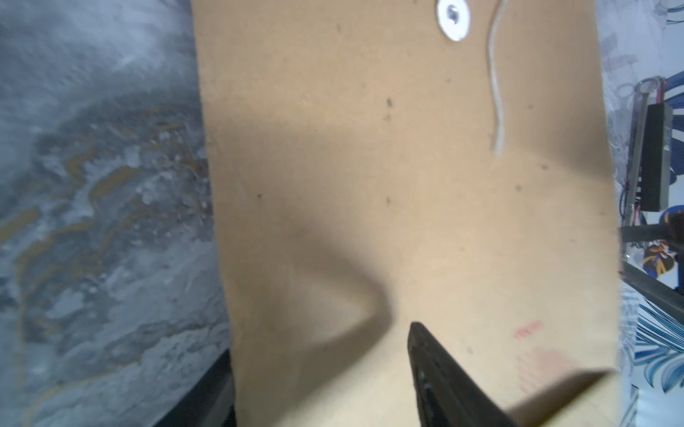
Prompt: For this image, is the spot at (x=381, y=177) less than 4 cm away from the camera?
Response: No

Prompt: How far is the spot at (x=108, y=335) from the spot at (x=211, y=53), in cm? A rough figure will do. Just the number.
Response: 9

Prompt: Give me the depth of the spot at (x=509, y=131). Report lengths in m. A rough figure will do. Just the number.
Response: 0.15

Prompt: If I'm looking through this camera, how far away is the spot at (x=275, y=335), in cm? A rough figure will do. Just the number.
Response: 9

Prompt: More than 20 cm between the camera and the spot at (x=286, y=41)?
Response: No

